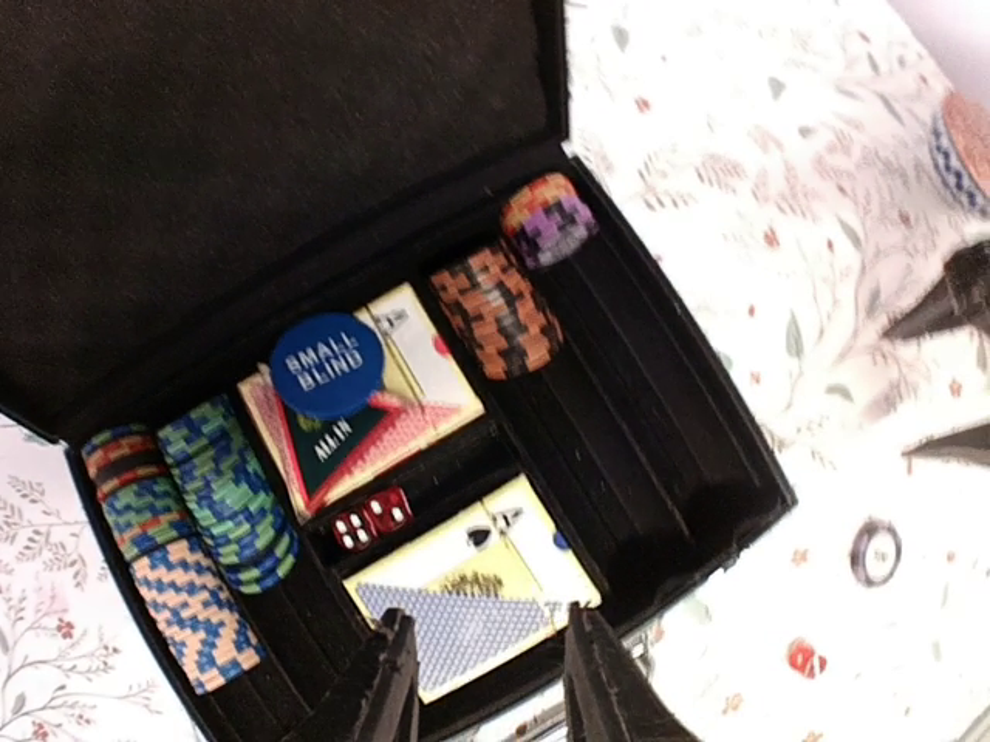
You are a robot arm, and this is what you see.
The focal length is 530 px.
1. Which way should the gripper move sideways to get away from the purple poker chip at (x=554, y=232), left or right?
left
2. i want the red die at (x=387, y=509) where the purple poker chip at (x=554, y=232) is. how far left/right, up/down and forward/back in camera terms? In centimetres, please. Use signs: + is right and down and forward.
[7.1, -11.8, 0.4]
